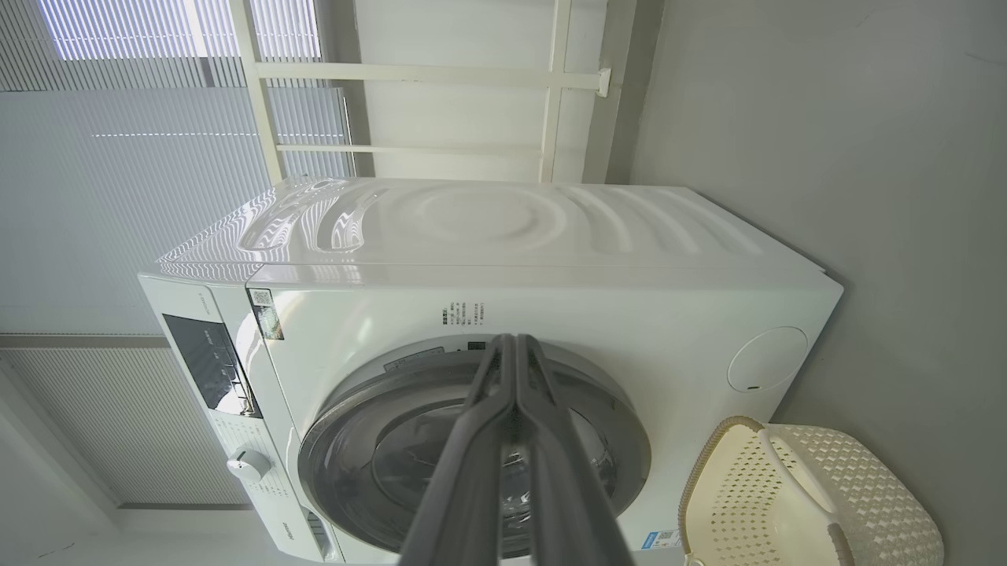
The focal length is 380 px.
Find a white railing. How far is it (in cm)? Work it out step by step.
Pixel: (554, 79)
Endpoints: (248, 91), (607, 91)
Size in pixels = 607 - 248 = 359 px
Actual size ≈ 89.2 cm
Depth = focal length * actual size / size in pixels = 380 * 89.2 / 359 = 94.4 cm
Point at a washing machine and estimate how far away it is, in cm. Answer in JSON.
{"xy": [333, 301], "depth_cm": 38.1}
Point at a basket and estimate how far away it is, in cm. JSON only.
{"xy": [847, 504], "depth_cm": 32.4}
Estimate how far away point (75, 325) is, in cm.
130.5
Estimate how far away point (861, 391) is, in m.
0.419
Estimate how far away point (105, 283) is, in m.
1.249
